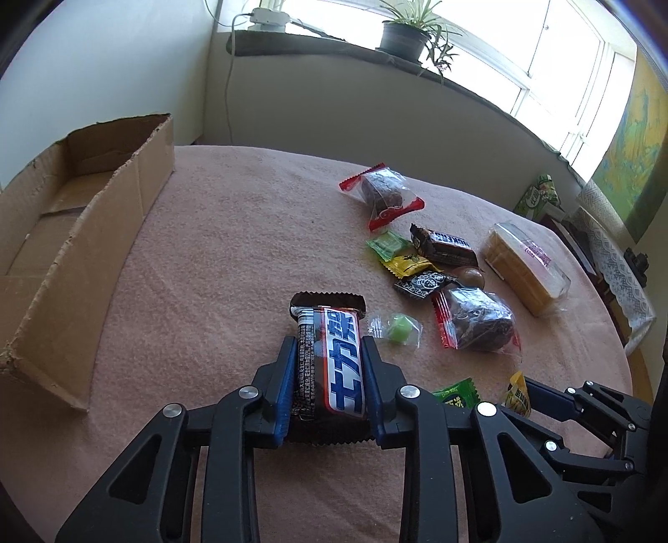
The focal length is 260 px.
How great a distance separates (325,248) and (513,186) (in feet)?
3.11

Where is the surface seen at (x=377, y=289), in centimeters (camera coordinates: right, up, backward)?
(3.3, -0.8, -17.4)

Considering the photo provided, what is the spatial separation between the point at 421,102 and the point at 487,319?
0.67 metres

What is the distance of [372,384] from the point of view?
8.4 cm

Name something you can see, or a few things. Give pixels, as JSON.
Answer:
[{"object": "open cardboard box", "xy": [62, 242]}]

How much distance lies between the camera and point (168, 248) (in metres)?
0.15

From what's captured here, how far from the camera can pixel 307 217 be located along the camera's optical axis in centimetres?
20.9

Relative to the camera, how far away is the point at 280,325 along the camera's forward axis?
0.455 feet

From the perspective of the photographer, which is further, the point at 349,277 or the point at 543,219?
the point at 543,219

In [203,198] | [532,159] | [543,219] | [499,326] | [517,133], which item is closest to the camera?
[499,326]

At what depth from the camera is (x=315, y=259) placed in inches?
7.06

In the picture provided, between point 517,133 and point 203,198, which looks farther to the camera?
point 517,133

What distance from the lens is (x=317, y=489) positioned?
8.4 centimetres

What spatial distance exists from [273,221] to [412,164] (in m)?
0.65

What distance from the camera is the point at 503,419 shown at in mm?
57

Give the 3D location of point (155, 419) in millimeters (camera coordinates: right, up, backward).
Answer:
(-54, -44, -57)

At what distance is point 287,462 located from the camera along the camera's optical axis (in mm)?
91

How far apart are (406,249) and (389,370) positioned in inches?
5.28
